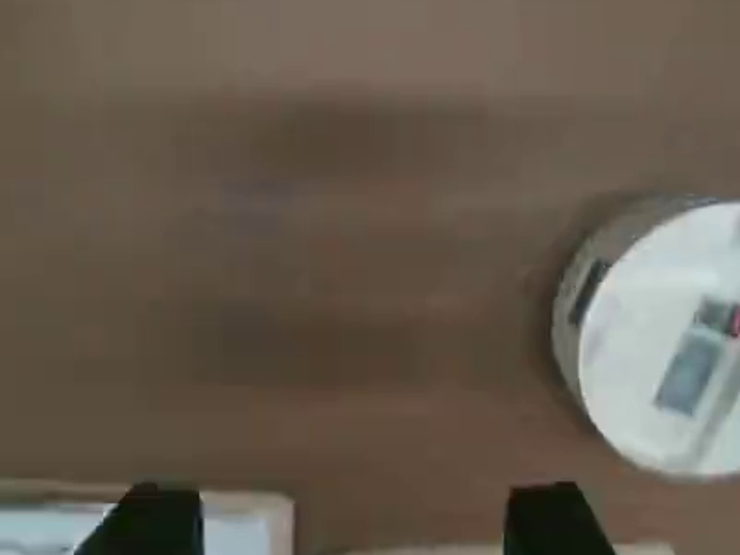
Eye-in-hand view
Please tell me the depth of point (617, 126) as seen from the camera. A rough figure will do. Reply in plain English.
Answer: 287mm, roughly.
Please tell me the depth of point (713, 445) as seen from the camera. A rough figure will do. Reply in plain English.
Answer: 290mm, roughly.
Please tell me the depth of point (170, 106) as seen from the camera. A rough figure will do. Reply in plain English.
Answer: 282mm, roughly.
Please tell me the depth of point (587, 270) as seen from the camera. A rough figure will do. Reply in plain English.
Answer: 285mm, roughly.
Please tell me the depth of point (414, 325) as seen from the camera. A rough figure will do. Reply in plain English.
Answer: 309mm, roughly.
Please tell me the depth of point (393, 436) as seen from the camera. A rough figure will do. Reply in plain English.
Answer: 324mm, roughly.
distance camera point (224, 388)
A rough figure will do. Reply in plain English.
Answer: It's 315mm away.
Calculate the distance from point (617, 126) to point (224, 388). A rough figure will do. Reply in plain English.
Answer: About 200mm, straight-line.
